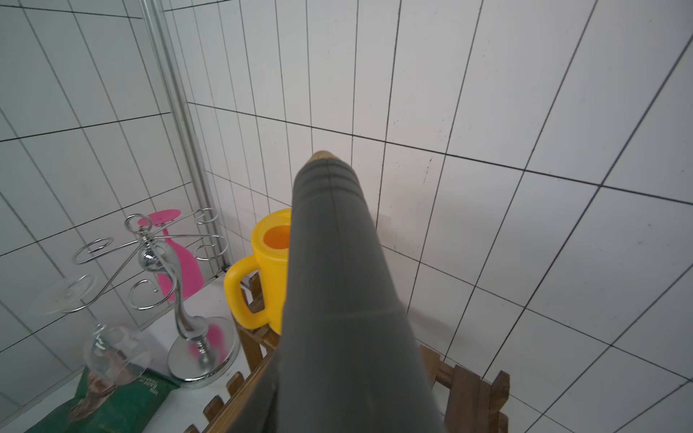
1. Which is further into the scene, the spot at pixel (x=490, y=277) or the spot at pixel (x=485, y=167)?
The spot at pixel (x=490, y=277), I'd say.
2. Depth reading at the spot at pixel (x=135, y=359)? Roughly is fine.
0.42 metres.
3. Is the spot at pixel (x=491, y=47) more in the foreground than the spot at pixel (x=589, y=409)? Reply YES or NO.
YES
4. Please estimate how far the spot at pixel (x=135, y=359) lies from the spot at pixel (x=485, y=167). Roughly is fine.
Around 0.60 metres.
